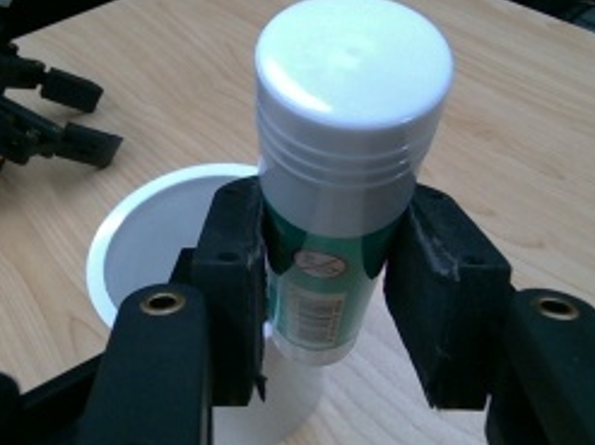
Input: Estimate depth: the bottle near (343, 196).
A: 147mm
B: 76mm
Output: B
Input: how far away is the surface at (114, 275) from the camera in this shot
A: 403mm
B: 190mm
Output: B
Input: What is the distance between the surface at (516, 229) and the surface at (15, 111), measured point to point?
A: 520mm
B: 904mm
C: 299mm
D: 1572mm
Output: C
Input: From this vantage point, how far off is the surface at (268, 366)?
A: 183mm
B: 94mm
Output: A
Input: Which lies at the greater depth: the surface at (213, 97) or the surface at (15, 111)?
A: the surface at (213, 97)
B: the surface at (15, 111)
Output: A
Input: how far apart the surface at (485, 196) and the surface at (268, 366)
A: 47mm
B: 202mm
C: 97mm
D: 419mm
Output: B
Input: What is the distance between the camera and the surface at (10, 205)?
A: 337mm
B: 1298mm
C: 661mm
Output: A
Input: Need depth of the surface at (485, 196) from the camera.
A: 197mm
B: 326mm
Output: B
